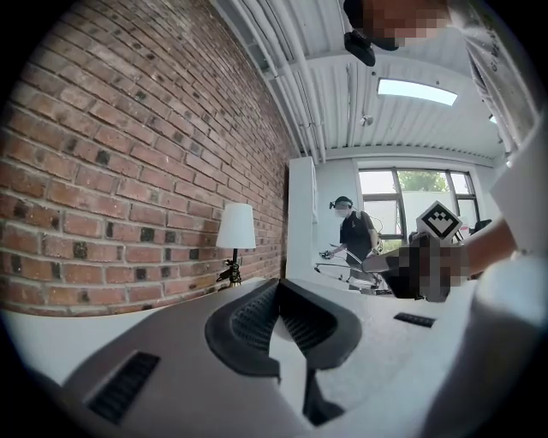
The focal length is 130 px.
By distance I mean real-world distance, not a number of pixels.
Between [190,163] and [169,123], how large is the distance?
169 millimetres

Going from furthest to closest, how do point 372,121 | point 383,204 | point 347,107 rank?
point 383,204, point 347,107, point 372,121

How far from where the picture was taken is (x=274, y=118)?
1181 millimetres

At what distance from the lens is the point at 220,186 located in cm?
57.2

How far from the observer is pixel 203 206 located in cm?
48.6

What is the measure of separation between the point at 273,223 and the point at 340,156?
222.1cm

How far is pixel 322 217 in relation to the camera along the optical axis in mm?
2297

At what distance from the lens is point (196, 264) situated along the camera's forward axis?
44.3 centimetres

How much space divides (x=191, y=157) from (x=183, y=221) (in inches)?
9.74

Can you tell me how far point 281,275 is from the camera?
4.126 feet

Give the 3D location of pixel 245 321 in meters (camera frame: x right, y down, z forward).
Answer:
(-0.018, 0.063, 0.065)

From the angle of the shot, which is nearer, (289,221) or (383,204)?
(289,221)

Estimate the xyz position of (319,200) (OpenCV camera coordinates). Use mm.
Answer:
(840, -325, 2373)

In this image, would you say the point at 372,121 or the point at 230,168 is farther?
the point at 372,121

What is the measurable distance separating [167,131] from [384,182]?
336.5 cm

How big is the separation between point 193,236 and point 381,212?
3.054m

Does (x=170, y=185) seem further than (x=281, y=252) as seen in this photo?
No

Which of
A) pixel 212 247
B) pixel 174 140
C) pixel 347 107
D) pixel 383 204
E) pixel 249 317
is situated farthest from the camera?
pixel 383 204

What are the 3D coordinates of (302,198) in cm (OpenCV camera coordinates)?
(27.0, -19.6, 126.5)

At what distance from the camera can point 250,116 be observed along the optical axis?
774 mm

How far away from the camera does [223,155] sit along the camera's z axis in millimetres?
583

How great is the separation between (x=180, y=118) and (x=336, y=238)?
7.909 feet

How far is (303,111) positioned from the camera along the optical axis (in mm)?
1281
